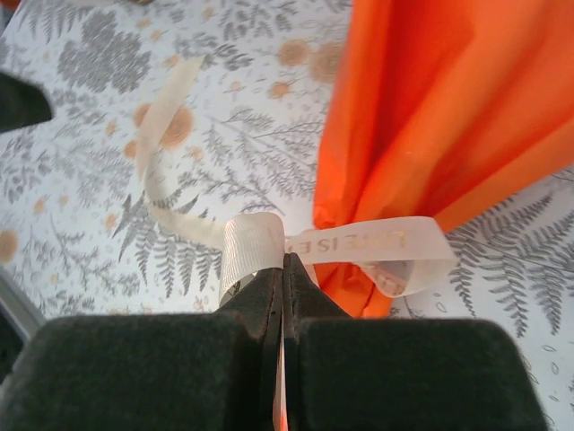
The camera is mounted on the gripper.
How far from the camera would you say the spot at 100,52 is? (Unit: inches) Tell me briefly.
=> 16.8 inches.
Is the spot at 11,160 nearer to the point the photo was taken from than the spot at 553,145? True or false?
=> false
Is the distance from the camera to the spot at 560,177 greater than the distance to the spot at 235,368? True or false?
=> true
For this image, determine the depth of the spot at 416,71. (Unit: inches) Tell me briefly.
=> Around 8.6 inches.
